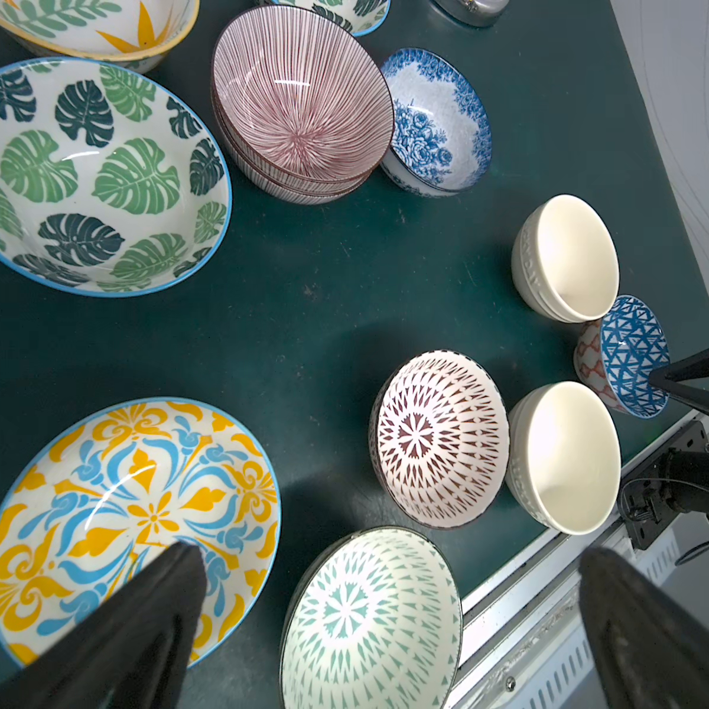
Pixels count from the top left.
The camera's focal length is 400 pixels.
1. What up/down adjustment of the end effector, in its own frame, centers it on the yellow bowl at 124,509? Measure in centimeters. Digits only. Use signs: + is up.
-8.8
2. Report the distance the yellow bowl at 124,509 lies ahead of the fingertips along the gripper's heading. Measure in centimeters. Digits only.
9.5
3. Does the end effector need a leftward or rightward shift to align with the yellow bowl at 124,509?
left
